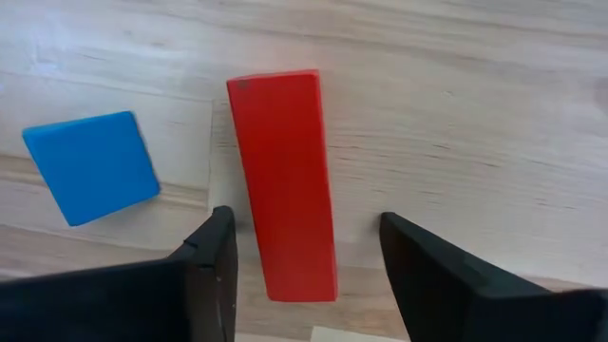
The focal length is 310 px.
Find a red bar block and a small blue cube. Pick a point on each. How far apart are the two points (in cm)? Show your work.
Red bar block: pixel (283, 182), depth ≈ 8.8 cm
Small blue cube: pixel (92, 166), depth ≈ 9.3 cm
Gap in the image plane ≈ 5.9 cm
Depth gap = 9.3 - 8.8 = 0.5 cm
Total distance = sqrt(gap in the image plane^2 + depth gap^2) = sqrt(5.9^2 + 0.5^2) = 5.9 cm
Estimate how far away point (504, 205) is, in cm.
9.8
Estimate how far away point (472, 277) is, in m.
0.061
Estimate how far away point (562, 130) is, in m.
0.089
